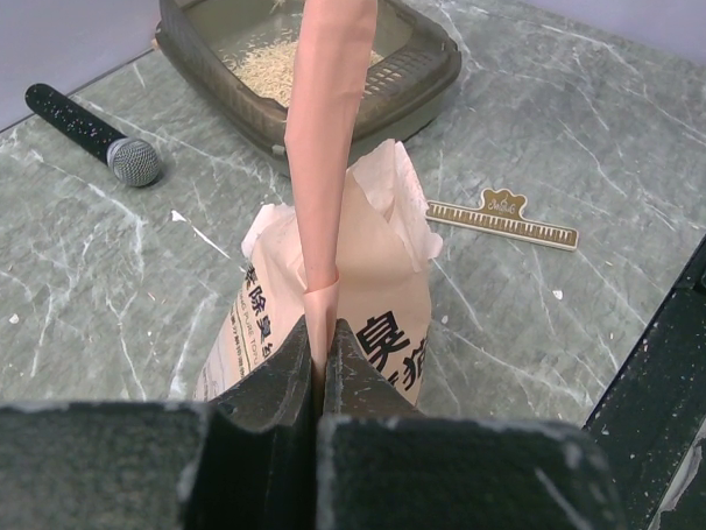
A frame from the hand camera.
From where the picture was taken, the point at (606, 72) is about 59.1 cm away.
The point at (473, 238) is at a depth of 45.0 cm.
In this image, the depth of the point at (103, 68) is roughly 64.7 cm.
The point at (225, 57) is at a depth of 63.0 cm.
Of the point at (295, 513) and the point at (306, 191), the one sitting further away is the point at (306, 191).
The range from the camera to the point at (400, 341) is 19.4 cm.
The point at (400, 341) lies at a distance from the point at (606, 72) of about 57.4 cm.
